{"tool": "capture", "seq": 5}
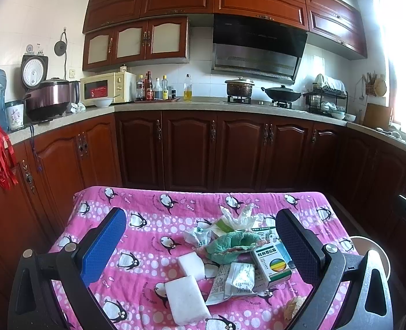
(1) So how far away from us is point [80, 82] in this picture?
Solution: 127.4 centimetres
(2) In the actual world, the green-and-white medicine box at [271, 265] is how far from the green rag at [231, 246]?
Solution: 9.5 centimetres
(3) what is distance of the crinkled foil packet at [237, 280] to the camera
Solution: 26.3 centimetres
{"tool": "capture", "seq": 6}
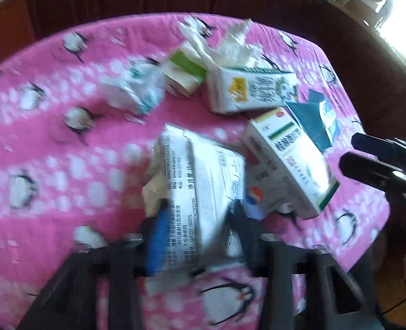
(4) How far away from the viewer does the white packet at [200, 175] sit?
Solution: 11.4 centimetres
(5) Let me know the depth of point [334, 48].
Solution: 82.8 centimetres
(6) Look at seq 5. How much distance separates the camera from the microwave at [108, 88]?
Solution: 131.6 centimetres
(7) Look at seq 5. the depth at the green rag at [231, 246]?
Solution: 34.2 centimetres
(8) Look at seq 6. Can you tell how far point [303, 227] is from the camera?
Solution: 16.7 centimetres
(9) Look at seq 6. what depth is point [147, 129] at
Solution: 17.9 centimetres
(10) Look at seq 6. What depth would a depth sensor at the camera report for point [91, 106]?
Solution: 17.6 centimetres
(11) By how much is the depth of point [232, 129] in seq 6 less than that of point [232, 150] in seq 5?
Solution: 114.5 centimetres
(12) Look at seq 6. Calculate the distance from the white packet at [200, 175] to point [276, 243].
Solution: 6.3 centimetres
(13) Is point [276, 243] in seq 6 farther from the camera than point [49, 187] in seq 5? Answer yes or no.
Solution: no
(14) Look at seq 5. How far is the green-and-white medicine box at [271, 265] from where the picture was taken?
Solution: 28.9 centimetres
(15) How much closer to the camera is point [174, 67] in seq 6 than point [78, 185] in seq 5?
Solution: 67.7 centimetres
